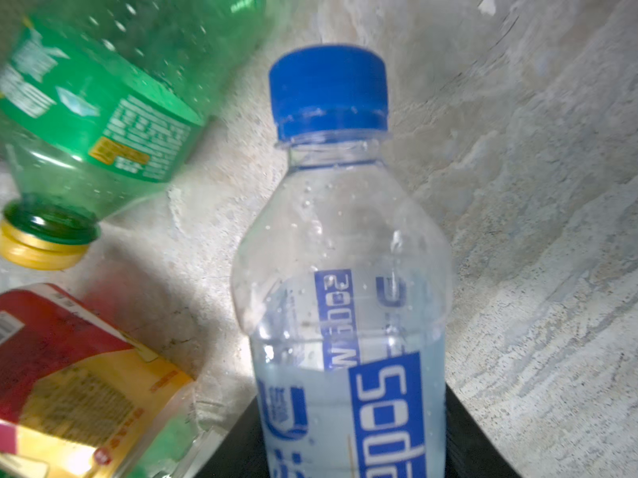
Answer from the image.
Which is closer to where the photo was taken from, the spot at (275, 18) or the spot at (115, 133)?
The spot at (115, 133).
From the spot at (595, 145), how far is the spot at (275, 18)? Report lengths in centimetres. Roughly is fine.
18 cm.
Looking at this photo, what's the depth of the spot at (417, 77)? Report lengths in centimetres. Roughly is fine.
13 cm.
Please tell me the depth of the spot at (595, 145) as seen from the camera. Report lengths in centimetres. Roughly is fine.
12 cm.
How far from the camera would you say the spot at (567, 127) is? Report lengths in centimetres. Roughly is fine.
12 cm.
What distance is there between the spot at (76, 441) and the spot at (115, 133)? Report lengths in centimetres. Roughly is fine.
12 cm.
